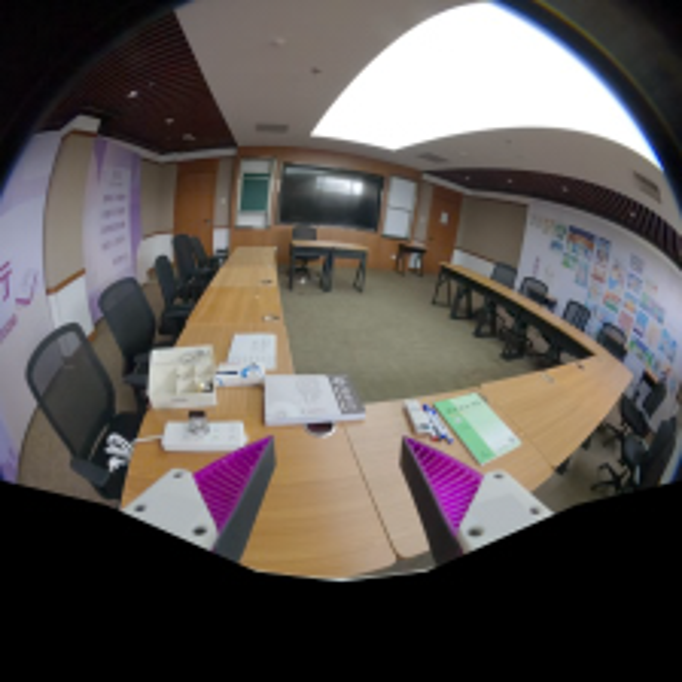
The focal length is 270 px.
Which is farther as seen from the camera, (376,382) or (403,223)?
(403,223)

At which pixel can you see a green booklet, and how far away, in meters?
(476, 424), 0.748 meters

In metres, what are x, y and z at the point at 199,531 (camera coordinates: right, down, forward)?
(-0.046, 0.061, 0.058)

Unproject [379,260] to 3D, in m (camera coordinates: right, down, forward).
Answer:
(0.896, -1.900, 6.130)

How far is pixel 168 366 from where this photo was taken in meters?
0.70

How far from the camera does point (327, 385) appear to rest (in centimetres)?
83.7

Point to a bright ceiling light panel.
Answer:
(488, 86)

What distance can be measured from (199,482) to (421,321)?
373.8cm

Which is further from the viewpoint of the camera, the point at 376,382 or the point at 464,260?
the point at 464,260

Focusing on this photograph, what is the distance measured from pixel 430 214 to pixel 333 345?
203.62 inches

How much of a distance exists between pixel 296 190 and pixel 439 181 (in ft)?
11.85

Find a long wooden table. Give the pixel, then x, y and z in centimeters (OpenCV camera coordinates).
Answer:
(305, 503), at (-7.6, 34.9, 48.7)

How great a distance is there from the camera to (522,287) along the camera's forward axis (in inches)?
133.12

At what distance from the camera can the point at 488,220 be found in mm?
5381

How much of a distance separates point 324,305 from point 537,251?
14.385 feet

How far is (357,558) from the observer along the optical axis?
1.238 feet

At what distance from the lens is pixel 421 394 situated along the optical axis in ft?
6.98

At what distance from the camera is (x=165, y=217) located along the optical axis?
4169 millimetres

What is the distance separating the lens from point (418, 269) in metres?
6.46

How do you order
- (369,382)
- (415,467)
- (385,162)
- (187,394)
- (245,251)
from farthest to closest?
(385,162) → (245,251) → (369,382) → (187,394) → (415,467)
